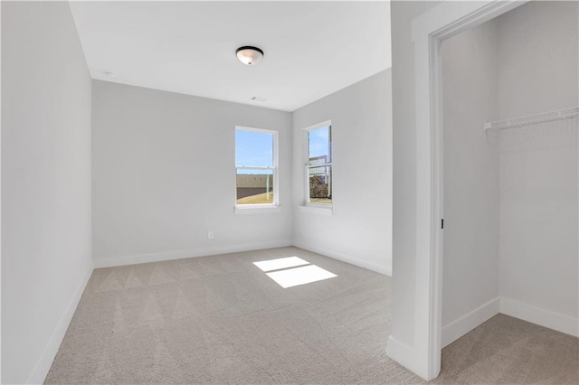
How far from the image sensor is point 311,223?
4969 millimetres

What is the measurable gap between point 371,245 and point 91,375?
3.19 metres

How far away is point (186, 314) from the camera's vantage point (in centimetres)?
249

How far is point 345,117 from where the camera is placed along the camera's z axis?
4246mm

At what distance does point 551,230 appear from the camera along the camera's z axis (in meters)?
2.26

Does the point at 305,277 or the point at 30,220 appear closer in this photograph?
the point at 30,220

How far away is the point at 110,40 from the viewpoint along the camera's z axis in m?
2.85

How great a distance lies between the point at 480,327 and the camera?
2.24m

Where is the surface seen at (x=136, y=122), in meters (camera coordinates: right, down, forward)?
(-2.29, -1.05, 4.18)

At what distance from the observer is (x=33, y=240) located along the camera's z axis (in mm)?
1566

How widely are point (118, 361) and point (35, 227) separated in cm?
98

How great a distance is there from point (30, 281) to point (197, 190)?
3.17m

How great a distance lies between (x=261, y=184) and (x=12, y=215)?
4091 millimetres

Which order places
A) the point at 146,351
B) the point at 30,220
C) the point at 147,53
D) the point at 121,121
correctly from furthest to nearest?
the point at 121,121
the point at 147,53
the point at 146,351
the point at 30,220

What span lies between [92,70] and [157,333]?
336 cm

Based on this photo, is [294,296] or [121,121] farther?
[121,121]

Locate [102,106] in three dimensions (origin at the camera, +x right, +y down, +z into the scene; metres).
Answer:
(-2.65, -1.23, 3.96)

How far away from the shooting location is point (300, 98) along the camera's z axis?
4668 millimetres

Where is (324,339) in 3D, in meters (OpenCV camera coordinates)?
(0.26, 1.08, 2.06)

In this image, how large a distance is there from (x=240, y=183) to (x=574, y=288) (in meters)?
4.35

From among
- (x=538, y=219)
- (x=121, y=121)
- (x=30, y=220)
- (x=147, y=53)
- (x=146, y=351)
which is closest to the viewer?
(x=30, y=220)

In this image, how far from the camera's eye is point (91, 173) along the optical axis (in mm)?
3883

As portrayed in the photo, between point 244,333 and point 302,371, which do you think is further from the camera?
point 244,333
